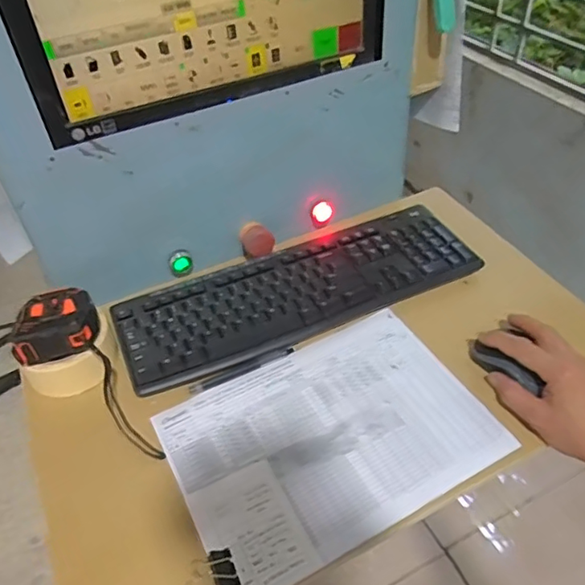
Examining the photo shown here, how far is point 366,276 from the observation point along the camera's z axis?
0.660 meters

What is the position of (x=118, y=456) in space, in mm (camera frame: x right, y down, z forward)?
(-164, 154, 523)

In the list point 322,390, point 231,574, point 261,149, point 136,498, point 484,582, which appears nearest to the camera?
point 231,574

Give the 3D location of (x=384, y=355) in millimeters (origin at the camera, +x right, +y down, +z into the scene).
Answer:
(99, 68, 599)

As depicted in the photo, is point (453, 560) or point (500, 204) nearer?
point (453, 560)

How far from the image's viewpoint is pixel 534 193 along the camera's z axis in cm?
164.0

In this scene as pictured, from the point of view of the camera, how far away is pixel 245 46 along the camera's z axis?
56.5 centimetres

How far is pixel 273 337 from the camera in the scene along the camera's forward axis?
60.1 centimetres

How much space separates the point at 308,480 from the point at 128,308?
289mm

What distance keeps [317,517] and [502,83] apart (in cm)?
151.6

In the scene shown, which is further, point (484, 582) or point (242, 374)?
point (484, 582)

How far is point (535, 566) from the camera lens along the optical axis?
1.389 metres

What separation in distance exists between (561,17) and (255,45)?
2190 millimetres

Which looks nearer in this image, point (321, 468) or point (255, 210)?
point (321, 468)

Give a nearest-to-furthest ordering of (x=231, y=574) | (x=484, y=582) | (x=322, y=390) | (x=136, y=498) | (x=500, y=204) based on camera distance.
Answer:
(x=231, y=574) < (x=136, y=498) < (x=322, y=390) < (x=484, y=582) < (x=500, y=204)

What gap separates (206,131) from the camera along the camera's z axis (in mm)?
597

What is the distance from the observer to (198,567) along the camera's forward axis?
451mm

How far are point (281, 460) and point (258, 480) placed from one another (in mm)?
28

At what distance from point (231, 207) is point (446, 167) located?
1505 millimetres

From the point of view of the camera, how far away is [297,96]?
0.620 m

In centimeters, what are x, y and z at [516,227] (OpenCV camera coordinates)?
(70.4, -20.6, 174.6)

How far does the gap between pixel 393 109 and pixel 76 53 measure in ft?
1.228

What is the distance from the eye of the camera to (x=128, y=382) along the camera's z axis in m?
0.573
